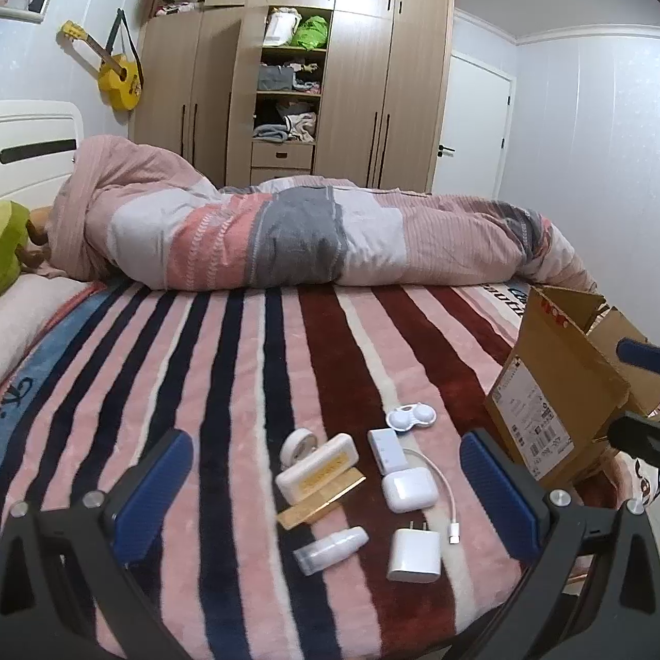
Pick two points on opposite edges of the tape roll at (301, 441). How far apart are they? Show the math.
Actual size ≈ 3.9 cm
Edge pixels: (279, 457), (313, 434)
Size in pixels = √((313 - 279)² + (457 - 434)²) = 41 px
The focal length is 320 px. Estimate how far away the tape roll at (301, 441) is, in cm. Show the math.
Depth = focal length × actual size / size in pixels = 320 × 3.9 / 41 = 30.4 cm
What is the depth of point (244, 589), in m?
0.189
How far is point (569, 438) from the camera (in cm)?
22.4
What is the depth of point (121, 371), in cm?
37.7
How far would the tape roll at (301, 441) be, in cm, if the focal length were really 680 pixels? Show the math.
Depth = focal length × actual size / size in pixels = 680 × 3.9 / 41 = 64.7 cm
